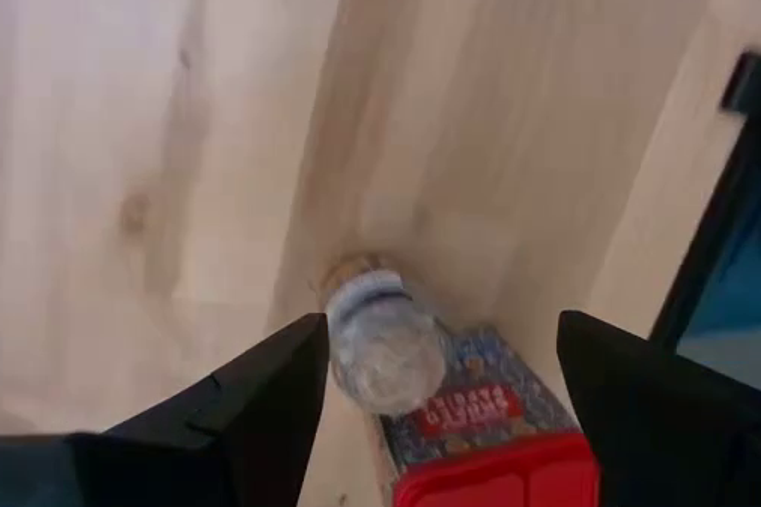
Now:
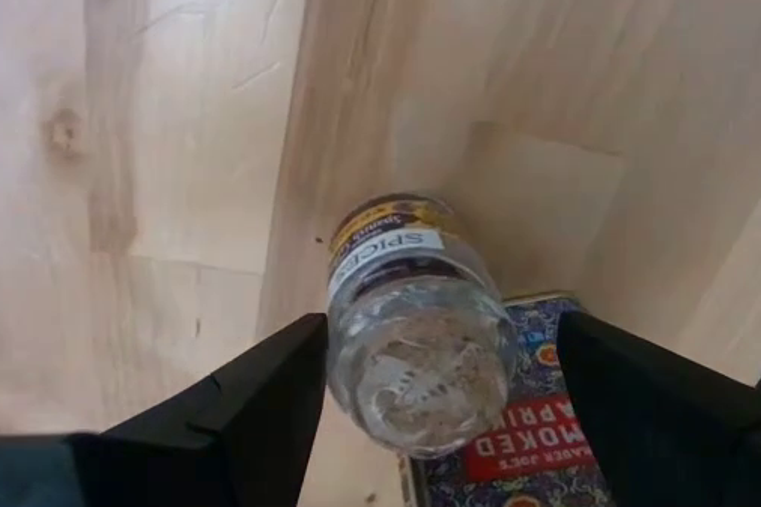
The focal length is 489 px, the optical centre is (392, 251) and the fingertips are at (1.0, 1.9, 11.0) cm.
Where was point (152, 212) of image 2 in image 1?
[192, 267]
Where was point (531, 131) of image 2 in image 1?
[453, 209]
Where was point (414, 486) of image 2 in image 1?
[386, 440]
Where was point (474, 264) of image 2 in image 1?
[421, 300]
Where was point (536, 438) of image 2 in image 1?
[465, 410]
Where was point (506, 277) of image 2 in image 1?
[442, 312]
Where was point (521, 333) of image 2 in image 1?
[454, 349]
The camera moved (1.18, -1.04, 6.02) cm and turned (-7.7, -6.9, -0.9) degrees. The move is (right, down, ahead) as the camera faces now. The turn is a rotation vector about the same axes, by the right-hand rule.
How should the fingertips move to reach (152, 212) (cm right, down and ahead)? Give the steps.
In image 1: (192, 267)
Lens distortion: small
With the camera's turn undone = (192, 267) rotated by (7.7, 6.9, 0.9) degrees = (257, 199)
Disparity in x = 257 - 152 = 105 px
Pixels from centre = 257 - 392 = -135 px
Depth = (focal length × move right - pixels from centre × move ahead) / disparity = (489 × 1.18 - (-135) × 6.02) / 105 = (577.02 - (-812.7)) / 105 = 1389.72 / 105 = 13.2 cm
Right of the camera = (x - centre x) × depth / focal length = (152 - 392) × 13.2 / 489 = -6.5 cm
Down from the camera = (y - centre y) × depth / focal length = (212 - 251) × 13.2 / 489 = -1.1 cm
Offset = (right, down, depth) - fingertips = (-6.5, -1.1, 13.2) - (1.0, 1.9, 11.0) = (-7.5, -3.0, 2.2) cm
Between the fingers? no
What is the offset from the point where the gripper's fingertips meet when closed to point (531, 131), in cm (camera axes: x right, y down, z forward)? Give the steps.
In image 1: (453, 209)
Lens distortion: small
With the camera's turn undone = (453, 209) rotated by (7.7, 6.9, 0.9) degrees = (517, 141)
Disparity in x = 517 - 531 = -14 px
Pixels from centre = 517 - 392 = 125 px
Depth = (focal length × move right - pixels from centre × move ahead) / disparity = (489 × 1.18 - 125 × 6.02) / (-14) = (577.02 - 752.5) / (-14) = -175.48 / (-14) = 12.5 cm
Right of the camera = (x - centre x) × depth / focal length = (531 - 392) × 12.5 / 489 = 3.6 cm
Down from the camera = (y - centre y) × depth / focal length = (131 - 251) × 12.5 / 489 = -3.1 cm
Offset = (right, down, depth) - fingertips = (3.6, -3.1, 12.5) - (1.0, 1.9, 11.0) = (2.6, -5.0, 1.5) cm
Between the fingers? no
